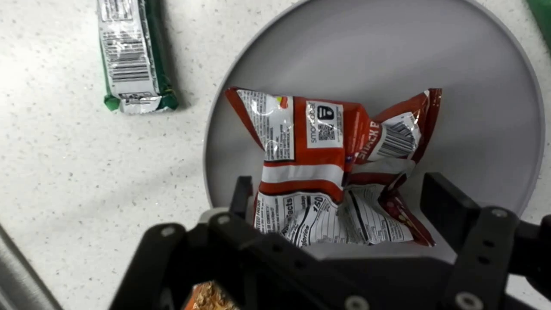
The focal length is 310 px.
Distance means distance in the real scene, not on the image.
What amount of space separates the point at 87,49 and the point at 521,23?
0.323m

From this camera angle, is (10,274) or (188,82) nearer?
(188,82)

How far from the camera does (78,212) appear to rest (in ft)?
0.845

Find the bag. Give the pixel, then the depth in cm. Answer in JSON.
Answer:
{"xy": [318, 172], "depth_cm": 19.5}

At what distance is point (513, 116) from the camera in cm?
24.9

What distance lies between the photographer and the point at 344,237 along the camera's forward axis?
0.665 feet

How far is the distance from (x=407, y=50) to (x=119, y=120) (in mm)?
225

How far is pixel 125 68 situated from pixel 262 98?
0.094 m

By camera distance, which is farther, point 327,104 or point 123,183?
point 123,183

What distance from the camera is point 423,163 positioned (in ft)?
0.853

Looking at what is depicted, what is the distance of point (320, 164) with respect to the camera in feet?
0.633

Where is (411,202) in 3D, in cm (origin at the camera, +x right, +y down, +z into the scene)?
(11.3, 4.3, 26.7)

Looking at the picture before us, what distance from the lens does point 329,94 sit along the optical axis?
0.241 m

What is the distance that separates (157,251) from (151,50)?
154mm

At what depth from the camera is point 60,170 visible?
248mm

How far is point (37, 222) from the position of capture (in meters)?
0.258

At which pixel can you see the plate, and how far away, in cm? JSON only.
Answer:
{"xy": [486, 112], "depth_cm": 25.0}

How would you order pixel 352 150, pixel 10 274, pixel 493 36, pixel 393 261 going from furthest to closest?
pixel 10 274 > pixel 493 36 > pixel 352 150 > pixel 393 261

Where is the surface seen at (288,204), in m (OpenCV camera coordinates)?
(0.006, 0.034, 0.203)
